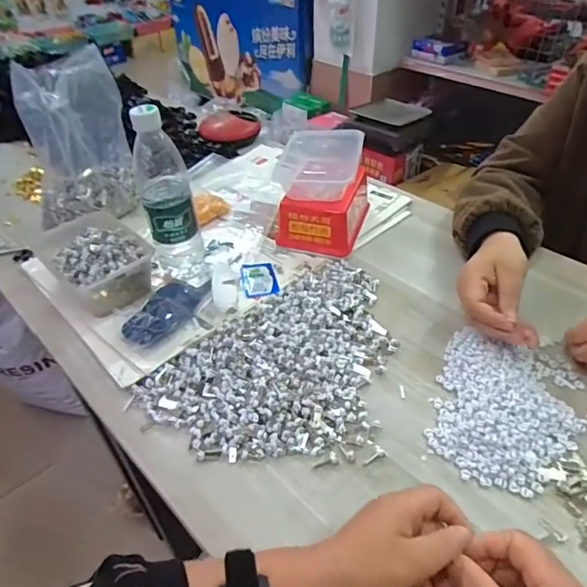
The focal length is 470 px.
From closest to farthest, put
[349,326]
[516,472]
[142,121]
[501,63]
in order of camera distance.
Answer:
[516,472], [142,121], [349,326], [501,63]

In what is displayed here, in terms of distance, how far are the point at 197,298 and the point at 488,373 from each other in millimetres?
363

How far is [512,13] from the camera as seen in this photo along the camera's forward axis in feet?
6.220

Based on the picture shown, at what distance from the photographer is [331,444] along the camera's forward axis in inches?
18.34

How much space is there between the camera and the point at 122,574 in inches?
12.15

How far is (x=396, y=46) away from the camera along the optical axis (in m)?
2.021

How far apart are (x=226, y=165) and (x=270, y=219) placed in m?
0.189

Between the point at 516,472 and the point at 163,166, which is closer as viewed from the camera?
the point at 516,472

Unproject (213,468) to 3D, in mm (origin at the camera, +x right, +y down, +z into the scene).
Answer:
(-78, 169, 456)

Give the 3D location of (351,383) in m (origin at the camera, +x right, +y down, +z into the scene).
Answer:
(0.063, 0.098, 0.515)

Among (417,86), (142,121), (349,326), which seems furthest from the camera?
(417,86)

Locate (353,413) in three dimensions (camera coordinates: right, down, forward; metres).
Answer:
(0.062, 0.123, 0.488)

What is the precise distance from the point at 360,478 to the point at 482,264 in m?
0.268

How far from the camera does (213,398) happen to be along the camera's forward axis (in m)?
0.500

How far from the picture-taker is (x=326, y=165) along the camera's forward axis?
689 millimetres

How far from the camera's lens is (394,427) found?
479mm

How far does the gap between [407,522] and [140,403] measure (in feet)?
0.988

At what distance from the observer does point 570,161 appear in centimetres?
71.3

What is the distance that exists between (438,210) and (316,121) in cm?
148.8

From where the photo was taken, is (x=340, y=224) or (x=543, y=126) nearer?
(x=340, y=224)

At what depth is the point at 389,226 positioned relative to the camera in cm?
74.3

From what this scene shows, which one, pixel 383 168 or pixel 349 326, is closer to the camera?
pixel 349 326

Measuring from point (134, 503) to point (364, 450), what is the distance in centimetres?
80.0
